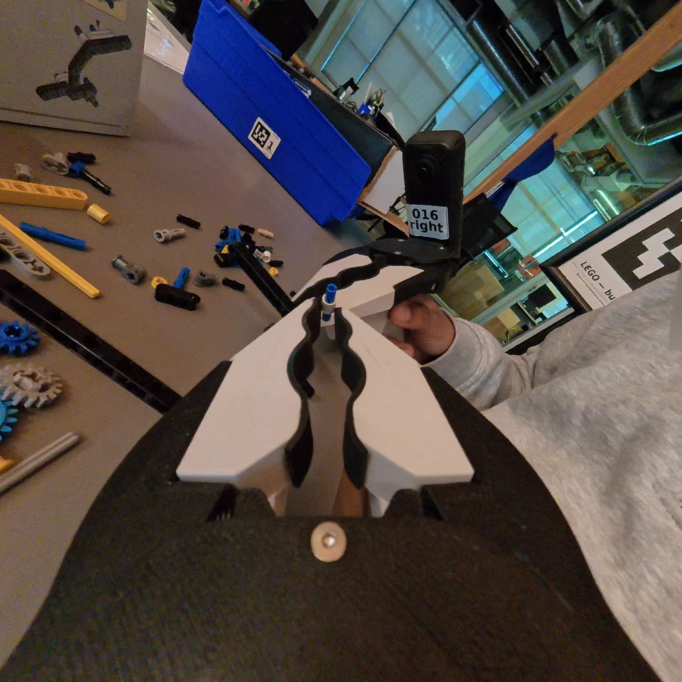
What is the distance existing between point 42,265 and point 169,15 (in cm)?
315.2

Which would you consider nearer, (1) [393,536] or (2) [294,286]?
(1) [393,536]

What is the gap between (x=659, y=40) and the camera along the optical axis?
6.206ft

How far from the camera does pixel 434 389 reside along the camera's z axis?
88mm

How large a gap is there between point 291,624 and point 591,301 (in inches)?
31.03

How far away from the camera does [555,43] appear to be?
3594 millimetres

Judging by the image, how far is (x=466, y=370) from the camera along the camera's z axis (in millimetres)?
305

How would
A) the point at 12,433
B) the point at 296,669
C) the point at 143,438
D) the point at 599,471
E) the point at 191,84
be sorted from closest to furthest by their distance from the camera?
the point at 296,669
the point at 143,438
the point at 12,433
the point at 599,471
the point at 191,84

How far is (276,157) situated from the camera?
40.7 centimetres

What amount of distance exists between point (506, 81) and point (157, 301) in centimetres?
641.6

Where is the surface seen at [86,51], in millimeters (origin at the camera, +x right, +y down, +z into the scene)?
(-157, -179, 180)

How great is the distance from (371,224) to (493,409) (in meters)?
2.806

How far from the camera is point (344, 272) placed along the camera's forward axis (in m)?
0.222

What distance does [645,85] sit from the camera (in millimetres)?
2744

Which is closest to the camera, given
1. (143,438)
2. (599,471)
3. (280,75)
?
(143,438)

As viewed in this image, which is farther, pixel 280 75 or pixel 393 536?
pixel 280 75

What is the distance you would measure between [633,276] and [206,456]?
0.804m

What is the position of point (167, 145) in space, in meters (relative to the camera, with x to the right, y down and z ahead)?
(-0.161, -0.182, 0.273)

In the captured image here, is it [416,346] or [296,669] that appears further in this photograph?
[416,346]

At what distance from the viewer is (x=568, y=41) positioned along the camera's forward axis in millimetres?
3255

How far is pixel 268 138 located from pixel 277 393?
1.420 feet

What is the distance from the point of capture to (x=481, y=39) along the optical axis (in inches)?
174.69

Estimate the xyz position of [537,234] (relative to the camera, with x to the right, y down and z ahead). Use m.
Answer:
(3.223, -1.753, 5.003)
